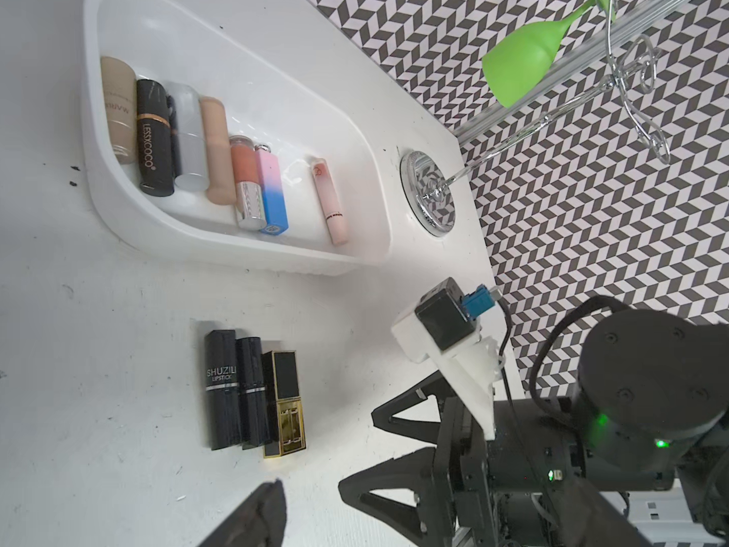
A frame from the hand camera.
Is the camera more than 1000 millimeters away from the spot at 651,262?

no

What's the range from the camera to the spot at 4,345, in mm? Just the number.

202

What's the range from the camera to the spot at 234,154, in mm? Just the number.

326

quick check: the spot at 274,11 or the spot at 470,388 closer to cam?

spot at 470,388

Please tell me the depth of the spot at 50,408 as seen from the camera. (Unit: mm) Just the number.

204

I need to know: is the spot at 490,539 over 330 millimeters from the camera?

no

